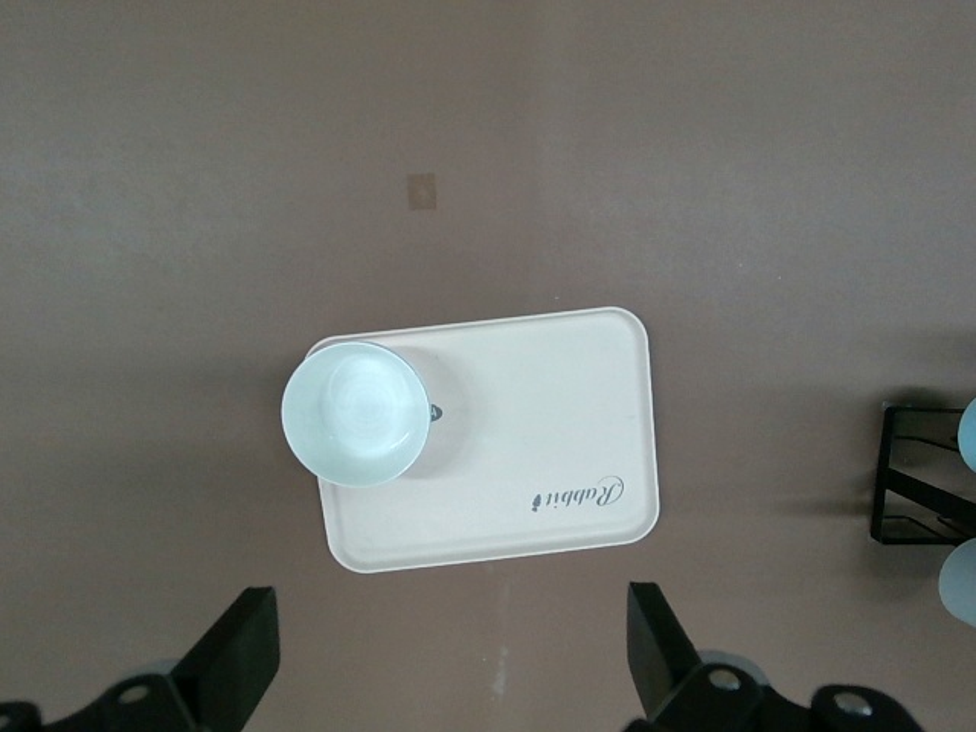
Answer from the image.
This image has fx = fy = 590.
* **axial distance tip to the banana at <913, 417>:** Not found
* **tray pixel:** <504, 443>
